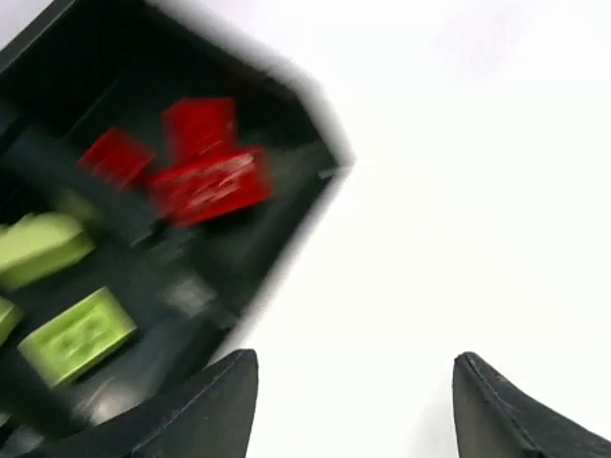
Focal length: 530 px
1. Trimming the image from the top edge downward, which of the lime green brick located at (88, 331) or the red lego located at (211, 187) stays visible longer?
The lime green brick
2. Looking from the camera, where would a wedge on the red lego located at (211, 187) stop it from drifting sideways into the lime green brick located at (88, 331), left or right?
Left
3. To push the red lego located at (211, 187) toward the lime green brick located at (88, 331), which side of the red lego located at (211, 187) does my hand go on, right or left, from the camera's view?
Right
